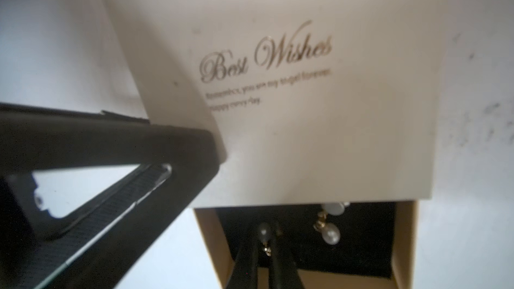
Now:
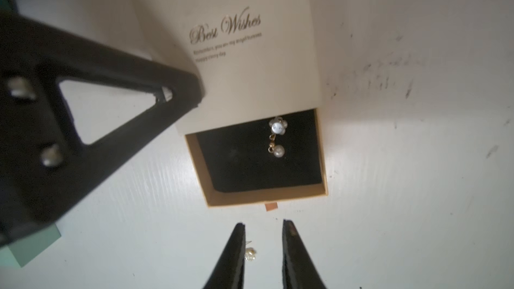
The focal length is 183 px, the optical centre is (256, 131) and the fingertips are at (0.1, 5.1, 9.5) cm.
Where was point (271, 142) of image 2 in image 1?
[320, 221]
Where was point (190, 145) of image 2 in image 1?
[201, 223]
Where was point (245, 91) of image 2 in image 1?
[293, 161]
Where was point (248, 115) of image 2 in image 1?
[295, 197]
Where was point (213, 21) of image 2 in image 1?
[241, 46]
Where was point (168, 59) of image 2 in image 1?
[165, 104]
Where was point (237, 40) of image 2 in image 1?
[283, 80]
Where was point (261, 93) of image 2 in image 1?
[322, 166]
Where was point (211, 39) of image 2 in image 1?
[237, 77]
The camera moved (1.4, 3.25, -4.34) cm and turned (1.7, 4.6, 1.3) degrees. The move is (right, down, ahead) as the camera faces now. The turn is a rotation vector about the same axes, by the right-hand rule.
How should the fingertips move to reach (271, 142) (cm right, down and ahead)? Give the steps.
Same point in image 1: (320, 221)
Lens distortion: small
With the camera's turn undone = (320, 221) rotated by (-1.7, -4.6, -1.3) degrees = (307, 224)
Parallax in y = 224 − 142 = 82 px
Pixels from centre = 224 − 131 = 93 px
Depth = (focal length × move down − pixels from centre × move ahead) ÷ parallax = (183 × 3.25 − 93 × (-4.34)) ÷ 82 = (594.75 − (-403.62)) ÷ 82 = 998.37 ÷ 82 = 12.2 cm
Right of the camera = (x − centre x) × depth ÷ focal length = (271 − 256) × 12.2 ÷ 183 = 1.0 cm
Down from the camera = (y − centre y) × depth ÷ focal length = (142 − 131) × 12.2 ÷ 183 = 0.7 cm
From the fingertips = (right, down, depth) − fingertips = (1.0, 0.7, 12.2) − (0.1, 5.1, 9.5) = (0.9, -4.4, 2.7) cm
Between the fingers? no
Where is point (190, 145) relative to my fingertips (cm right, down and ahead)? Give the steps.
Same point in image 1: (201, 223)
Lens distortion: small
With the camera's turn undone = (201, 223) rotated by (-1.7, -4.6, -1.3) degrees = (186, 234)
Parallax in y = 234 − 145 = 89 px
Pixels from centre = 234 − 131 = 103 px
Depth = (focal length × move down − pixels from centre × move ahead) ÷ parallax = (183 × 3.25 − 103 × (-4.34)) ÷ 89 = (594.75 − (-447.02)) ÷ 89 = 1041.77 ÷ 89 = 11.7 cm
Right of the camera = (x − centre x) × depth ÷ focal length = (190 − 256) × 11.7 ÷ 183 = -4.2 cm
Down from the camera = (y − centre y) × depth ÷ focal length = (145 − 131) × 11.7 ÷ 183 = 0.9 cm
From the fingertips = (right, down, depth) − fingertips = (-4.2, 0.9, 11.7) − (0.1, 5.1, 9.5) = (-4.3, -4.2, 2.2) cm
Between the fingers? no
